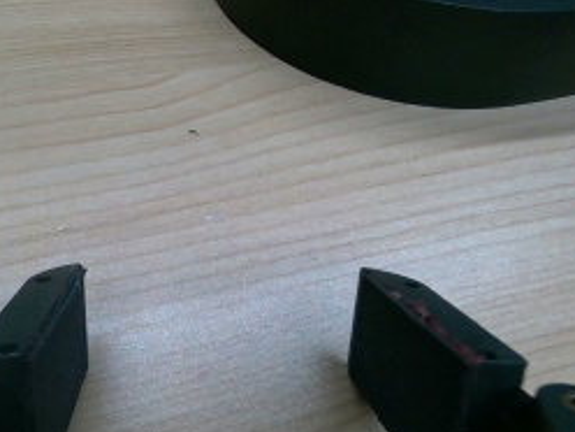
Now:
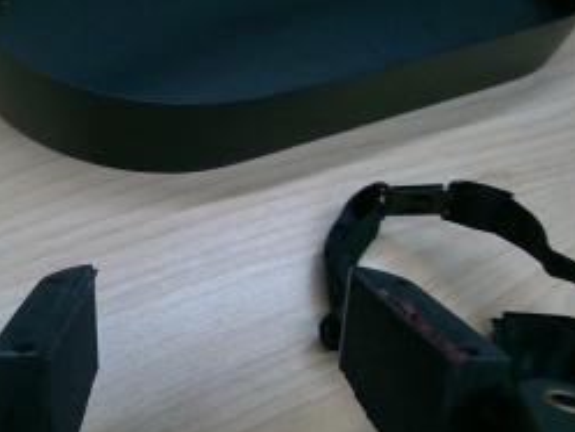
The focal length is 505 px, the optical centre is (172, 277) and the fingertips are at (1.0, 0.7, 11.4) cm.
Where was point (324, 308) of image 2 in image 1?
out of view
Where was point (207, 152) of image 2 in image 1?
[487, 88]
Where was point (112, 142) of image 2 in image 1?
[374, 70]
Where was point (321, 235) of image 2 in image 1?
out of view
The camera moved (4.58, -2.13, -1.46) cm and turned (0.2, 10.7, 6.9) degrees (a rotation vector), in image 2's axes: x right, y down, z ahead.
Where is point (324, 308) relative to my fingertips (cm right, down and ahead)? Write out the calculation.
Same point in image 1: out of view, so can't triangulate
Estimated depth ≈ 15.3 cm
Right of the camera = (x − centre x) × depth ÷ focal length = (324 − 172) × 15.3 ÷ 505 = 4.6 cm
Down from the camera = (y − centre y) × depth ÷ focal length = (308 − 277) × 15.3 ÷ 505 = 0.9 cm
Offset = (right, down, depth) − fingertips = (4.6, 0.9, 15.3) − (1.0, 0.7, 11.4) = (3.6, 0.2, 3.9) cm
Would closing now pinch that exact spot? no
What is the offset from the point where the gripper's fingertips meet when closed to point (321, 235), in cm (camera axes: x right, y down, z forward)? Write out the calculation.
Same point in image 1: out of view, so can't triangulate
Estimated depth ≈ 16.7 cm
Right of the camera = (x − centre x) × depth ÷ focal length = (321 − 172) × 16.7 ÷ 505 = 4.9 cm
Down from the camera = (y − centre y) × depth ÷ focal length = (235 − 277) × 16.7 ÷ 505 = -1.4 cm
Offset = (right, down, depth) − fingertips = (4.9, -1.4, 16.7) − (1.0, 0.7, 11.4) = (3.9, -2.1, 5.3) cm
Would closing now pinch that exact spot? no
